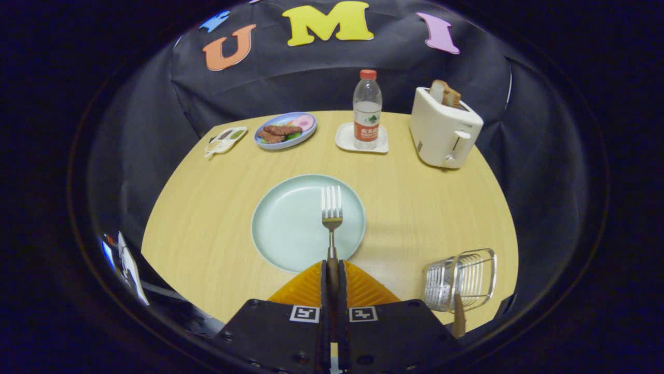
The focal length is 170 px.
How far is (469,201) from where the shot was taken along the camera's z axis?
0.290 meters

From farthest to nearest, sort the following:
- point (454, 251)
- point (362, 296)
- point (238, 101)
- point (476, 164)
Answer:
point (238, 101)
point (476, 164)
point (454, 251)
point (362, 296)

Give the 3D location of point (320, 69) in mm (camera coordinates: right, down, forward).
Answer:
(-67, -562, 500)

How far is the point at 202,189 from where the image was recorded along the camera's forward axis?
37.9 cm

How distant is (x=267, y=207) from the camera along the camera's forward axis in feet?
1.028

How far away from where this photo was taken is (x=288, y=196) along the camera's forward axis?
33.5 cm

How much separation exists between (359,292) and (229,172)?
1.589 feet

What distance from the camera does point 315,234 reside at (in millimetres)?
284

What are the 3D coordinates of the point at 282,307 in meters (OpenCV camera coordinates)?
(-0.027, 0.068, 0.061)

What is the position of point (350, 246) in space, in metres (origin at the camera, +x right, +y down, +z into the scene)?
(0.023, 0.103, 0.256)

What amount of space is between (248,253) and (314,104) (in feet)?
2.274

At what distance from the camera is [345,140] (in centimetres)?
44.8

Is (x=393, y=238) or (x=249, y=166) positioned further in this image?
(x=249, y=166)

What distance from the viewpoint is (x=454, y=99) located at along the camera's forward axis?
25.2 cm

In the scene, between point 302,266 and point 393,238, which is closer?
point 302,266

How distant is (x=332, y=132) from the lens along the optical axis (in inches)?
19.17

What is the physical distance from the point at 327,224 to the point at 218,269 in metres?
0.274

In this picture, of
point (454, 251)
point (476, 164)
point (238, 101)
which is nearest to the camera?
point (454, 251)

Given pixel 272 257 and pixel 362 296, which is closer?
pixel 362 296

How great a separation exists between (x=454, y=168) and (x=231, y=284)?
0.576 m

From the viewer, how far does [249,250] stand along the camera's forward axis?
10.58 inches

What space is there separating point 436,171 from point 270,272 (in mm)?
435

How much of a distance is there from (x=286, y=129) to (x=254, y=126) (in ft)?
0.752
